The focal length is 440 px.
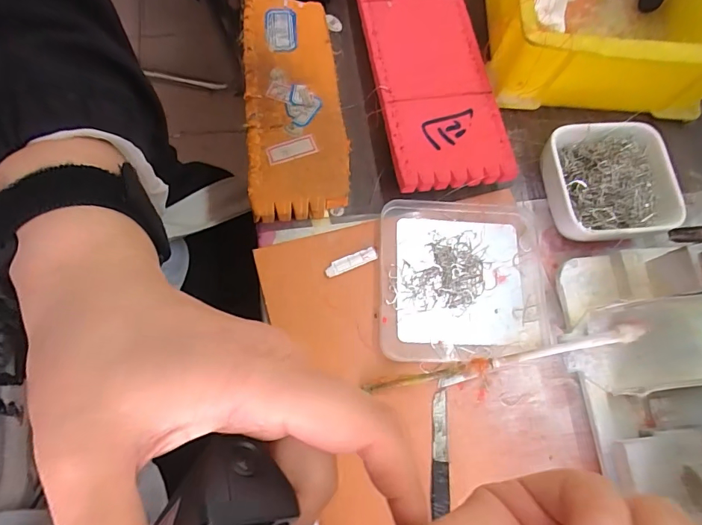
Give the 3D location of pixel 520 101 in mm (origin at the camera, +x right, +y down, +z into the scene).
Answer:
(129, -122, 334)

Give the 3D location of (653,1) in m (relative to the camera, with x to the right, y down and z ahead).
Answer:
(0.254, -0.220, 0.369)

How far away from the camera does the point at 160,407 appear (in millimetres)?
131

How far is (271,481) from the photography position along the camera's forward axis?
14.0 centimetres

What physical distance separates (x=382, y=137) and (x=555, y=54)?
4.76 inches

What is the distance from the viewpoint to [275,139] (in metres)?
0.307

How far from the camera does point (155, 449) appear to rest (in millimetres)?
134

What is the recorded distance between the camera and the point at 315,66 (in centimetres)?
32.6

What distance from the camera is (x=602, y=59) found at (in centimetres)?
28.6

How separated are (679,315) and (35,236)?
34.2 cm

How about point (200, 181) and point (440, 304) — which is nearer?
point (440, 304)

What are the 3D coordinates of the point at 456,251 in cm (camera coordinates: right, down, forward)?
(7.1, -0.7, 29.6)

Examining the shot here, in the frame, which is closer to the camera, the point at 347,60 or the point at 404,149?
the point at 404,149

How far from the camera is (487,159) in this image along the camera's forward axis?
0.295 meters

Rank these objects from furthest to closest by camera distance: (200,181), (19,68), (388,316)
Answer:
(200,181) → (388,316) → (19,68)

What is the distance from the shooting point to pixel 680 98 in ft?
1.080

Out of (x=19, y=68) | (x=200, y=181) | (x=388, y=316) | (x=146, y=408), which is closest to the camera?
(x=146, y=408)

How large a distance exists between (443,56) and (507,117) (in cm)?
6.9

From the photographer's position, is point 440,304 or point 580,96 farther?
point 580,96

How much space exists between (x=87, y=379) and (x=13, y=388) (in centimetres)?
12.0

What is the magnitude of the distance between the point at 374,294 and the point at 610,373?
5.84 inches

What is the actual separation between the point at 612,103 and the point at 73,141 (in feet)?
1.184

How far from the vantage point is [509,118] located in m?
0.338
